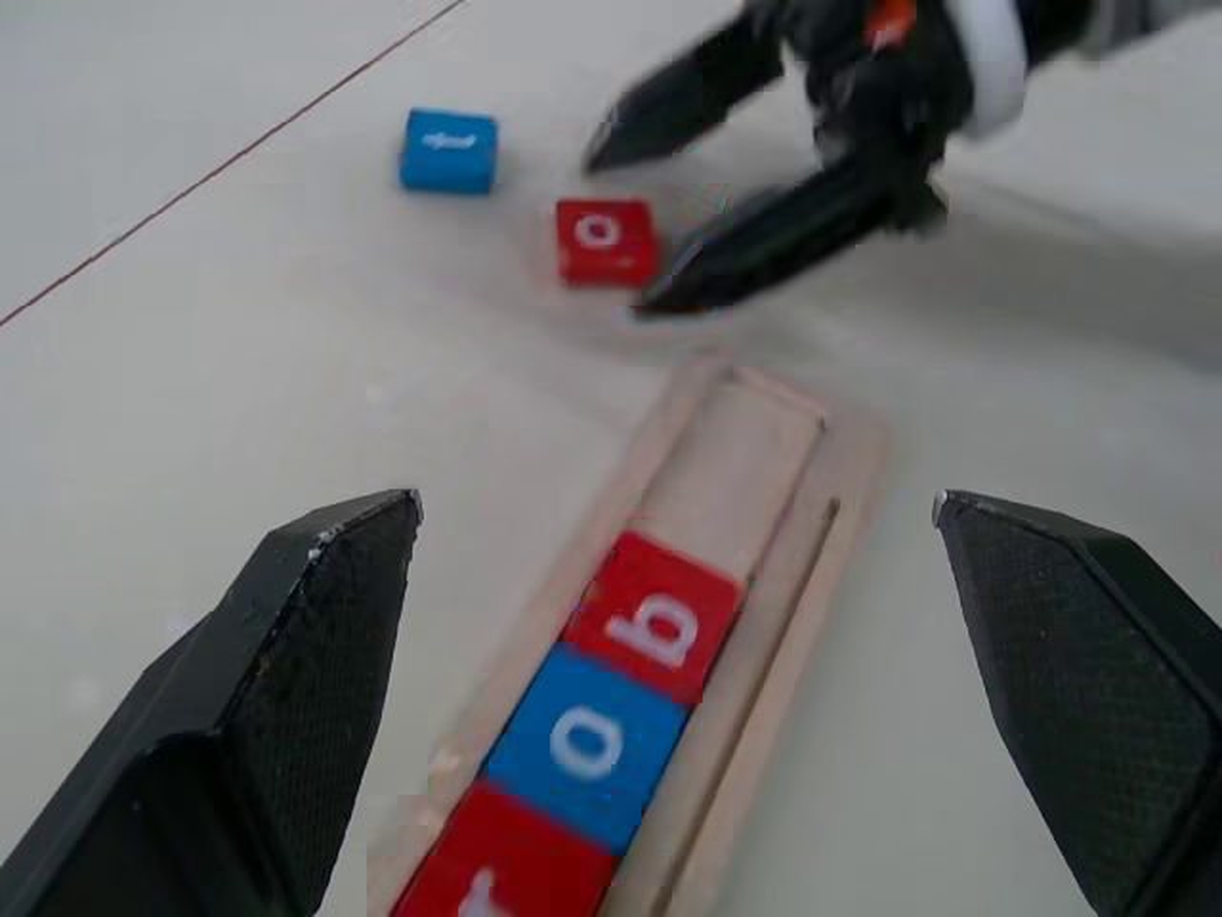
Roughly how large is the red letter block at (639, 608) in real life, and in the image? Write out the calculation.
Actual span: about 3.0 cm
Edge pixels: (592, 585), (718, 648)
Span in pixels = sqrt((718 - 592)^2 + (648 - 585)^2) = 141 px
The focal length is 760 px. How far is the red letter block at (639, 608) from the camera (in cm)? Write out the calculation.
Depth = focal length * actual span / span in pixels = 760 * 3.0 / 141 = 16.2 cm
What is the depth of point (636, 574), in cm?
16.7
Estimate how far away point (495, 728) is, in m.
0.150
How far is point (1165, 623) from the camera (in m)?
0.065
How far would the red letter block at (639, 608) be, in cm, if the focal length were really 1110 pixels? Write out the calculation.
Depth = focal length * actual span / span in pixels = 1110 * 3.0 / 141 = 23.6 cm
